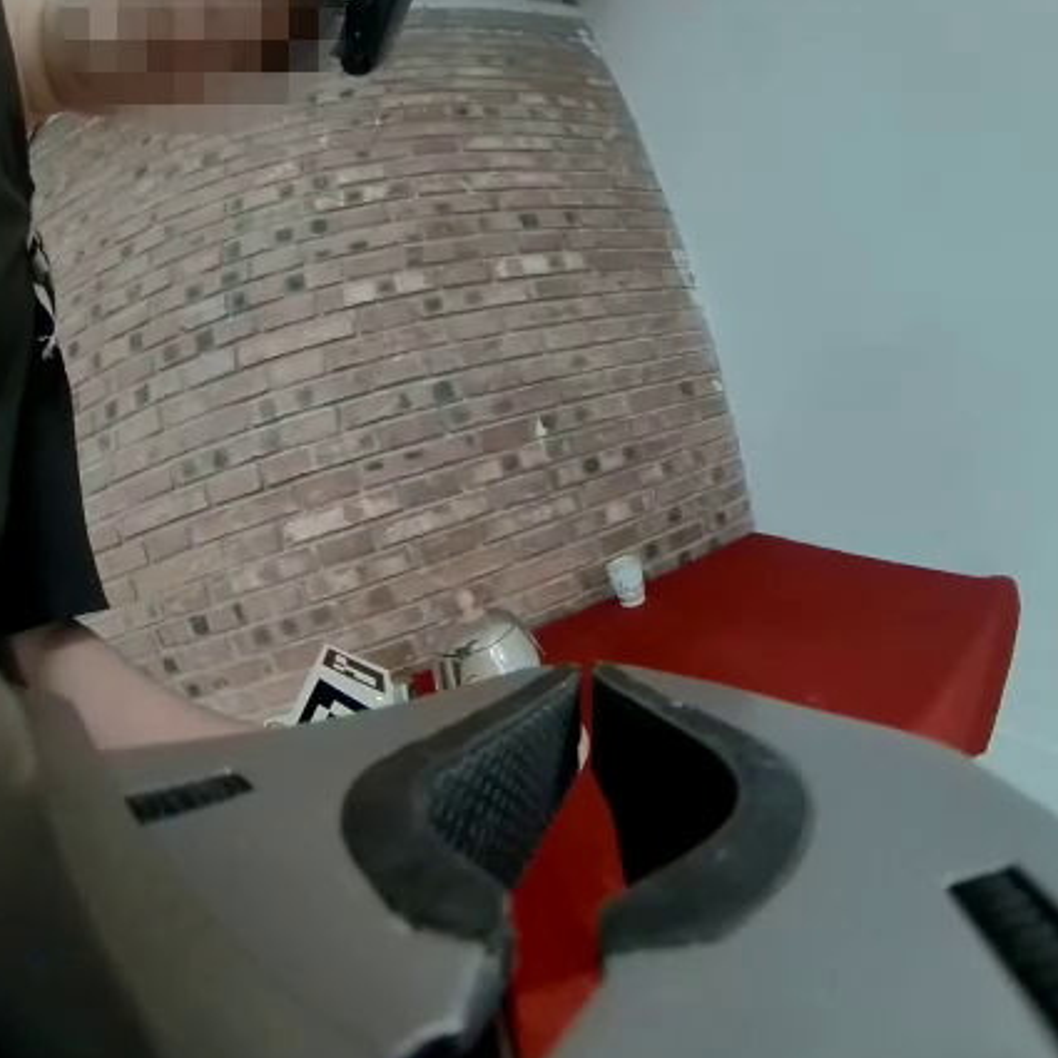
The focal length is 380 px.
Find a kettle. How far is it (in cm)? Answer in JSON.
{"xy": [489, 646], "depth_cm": 36.6}
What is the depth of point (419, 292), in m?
0.679
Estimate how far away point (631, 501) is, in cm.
86.4
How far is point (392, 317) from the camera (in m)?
0.661
